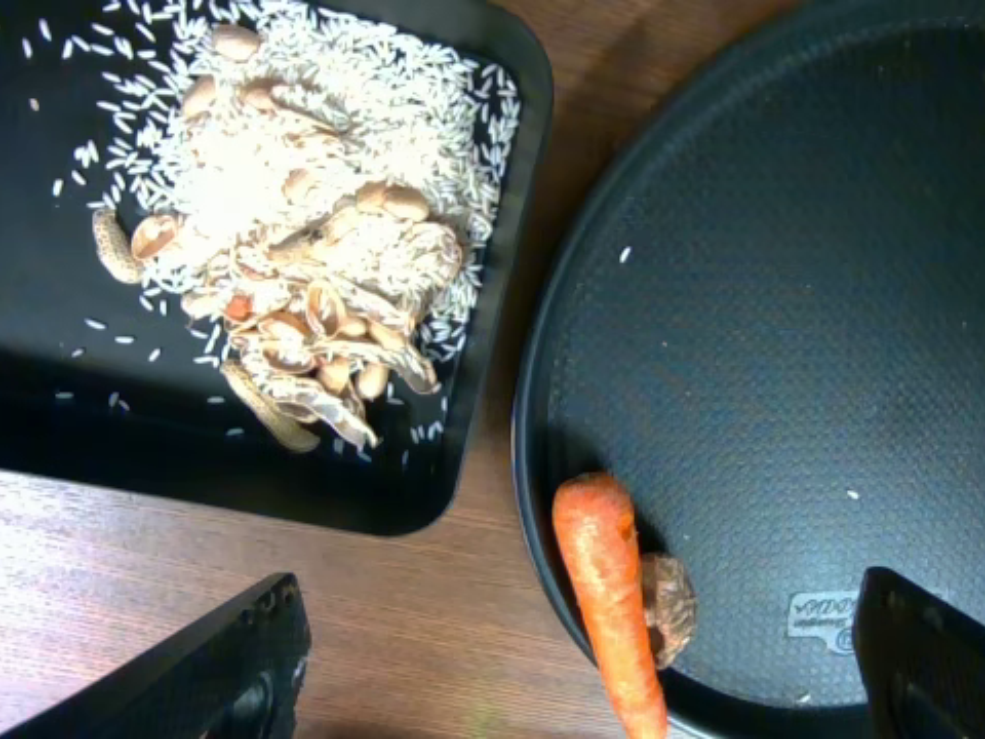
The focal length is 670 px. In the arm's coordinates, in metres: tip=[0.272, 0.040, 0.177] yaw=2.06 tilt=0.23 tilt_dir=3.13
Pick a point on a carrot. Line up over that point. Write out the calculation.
Carrot: at (592, 503)
Where the gripper would land: (535, 349)
Offset right in the picture ≈ 0.022 m
Offset up in the picture ≈ -0.061 m
Picture right, in the arm's axes = (cos(yaw), sin(yaw)) = (cos(2.06), sin(2.06)) = (-0.470, 0.883)
Picture up, in the arm's axes = (-sin(yaw), cos(yaw)) = (-0.883, -0.470)
Move = offset right × picture right + offset up × picture up = 0.022 × (-0.470, 0.883) + (-0.061) × (-0.883, -0.470) = (0.044, 0.048) m
Target = tip + move = (0.272, 0.040) + (0.044, 0.048) = (0.316, 0.088) m
Length of the move = √(0.044² + 0.048²) = 0.065 m
Lined up before moving (within 0.02 m)? 0.065 ≥ 0.02, so no
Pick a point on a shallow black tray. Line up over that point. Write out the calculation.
Shallow black tray: at (17, 278)
Where the gripper would land: (535, 349)
Offset right in the picture ≈ -0.191 m
Offset up in the picture ≈ 0.027 m
Picture right, in the arm's axes = (cos(yaw), sin(yaw)) = (cos(2.06), sin(2.06)) = (-0.470, 0.883)
Picture up, in the arm's axes = (-sin(yaw), cos(yaw)) = (-0.883, -0.470)
Move = offset right × picture right + offset up × picture up = -0.191 × (-0.470, 0.883) + 0.027 × (-0.883, -0.470) = (0.066, -0.181) m
Target = tip + move = (0.272, 0.040) + (0.066, -0.181) = (0.338, -0.141) m
Length of the move = √(0.066² + (-0.181)²) = 0.193 m
Lined up before moving (within 0.02 m)? 0.193 ≥ 0.02, so no
